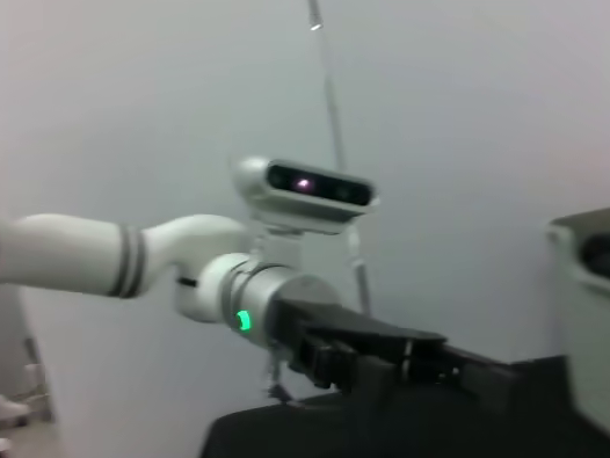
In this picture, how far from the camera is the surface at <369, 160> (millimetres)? Roughly 763 mm from the viewpoint.
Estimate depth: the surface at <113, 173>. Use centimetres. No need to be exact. Looks like 76 cm.
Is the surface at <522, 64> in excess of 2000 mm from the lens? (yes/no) no
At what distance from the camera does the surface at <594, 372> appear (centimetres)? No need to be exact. 59 cm from the camera.
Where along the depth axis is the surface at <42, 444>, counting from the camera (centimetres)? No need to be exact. 303 cm.
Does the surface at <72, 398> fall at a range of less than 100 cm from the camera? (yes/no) yes
